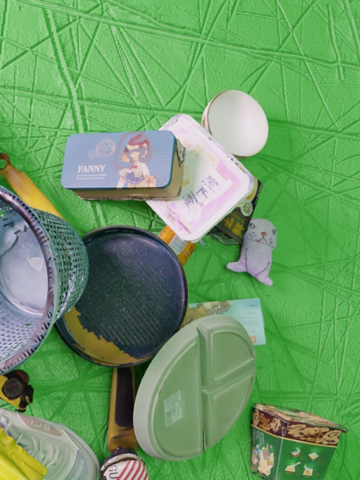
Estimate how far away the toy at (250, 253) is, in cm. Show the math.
Edges: (270, 221), (249, 274)
Physical size parallel to the image plane ≈ 9.3 cm
Size in the image = sqrt((270 - 249)^2 + (274 - 221)^2) = 57 px
Focal length ≈ 690 px
Distance from the camera = focal length * physical size / size in the image = 690 * 9.3 / 57 = 112.6 cm
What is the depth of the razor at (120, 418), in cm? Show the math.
Edges: (119, 368), (122, 454)
Physical size parallel to the image plane ≈ 12.3 cm
Size in the image = sqrt((122 - 119)^2 + (454 - 368)^2) = 86 px
Distance from the camera = focal length * physical size / size in the image = 690 * 12.3 / 86 = 98.7 cm
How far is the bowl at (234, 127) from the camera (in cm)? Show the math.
Edges: (213, 97), (263, 147)
Physical size parallel to the image plane ≈ 11.6 cm
Size in the image = sqrt((263 - 213)^2 + (147 - 97)^2) = 71 px
Distance from the camera = focal length * physical size / size in the image = 690 * 11.6 / 71 = 112.7 cm
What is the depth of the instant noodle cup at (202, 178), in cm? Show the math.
Edges: (161, 127), (238, 205)
Physical size parallel to the image plane ≈ 16.3 cm
Size in the image = sqrt((238 - 161)^2 + (205 - 127)^2) = 110 px
Distance from the camera = focal length * physical size / size in the image = 690 * 16.3 / 110 = 102.2 cm
